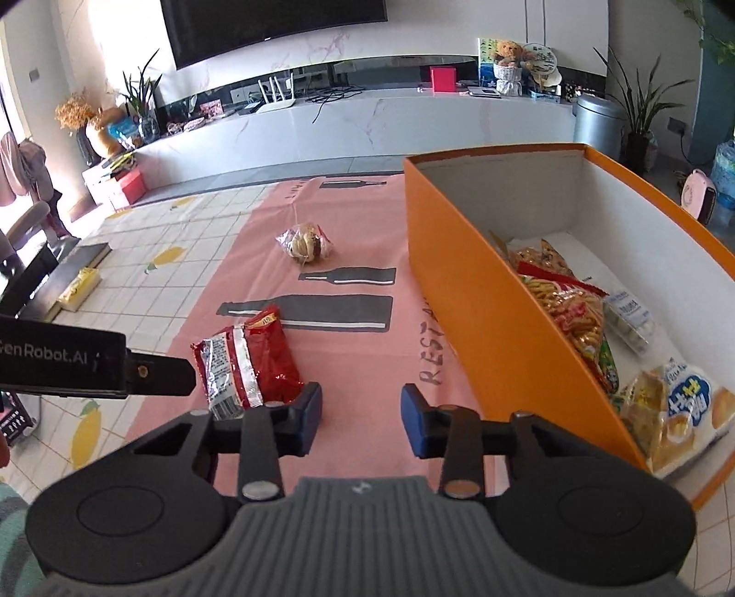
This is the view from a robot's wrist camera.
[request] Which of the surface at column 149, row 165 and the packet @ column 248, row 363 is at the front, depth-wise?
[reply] the packet @ column 248, row 363
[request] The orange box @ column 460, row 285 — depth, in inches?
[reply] approx. 8.5 in
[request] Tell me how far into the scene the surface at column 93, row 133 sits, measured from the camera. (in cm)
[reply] approx. 151.1 cm
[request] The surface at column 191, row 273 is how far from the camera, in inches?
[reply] approx. 15.1 in
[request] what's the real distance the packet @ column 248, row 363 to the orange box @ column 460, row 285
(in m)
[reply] approx. 0.160 m
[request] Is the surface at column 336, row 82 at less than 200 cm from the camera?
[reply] yes
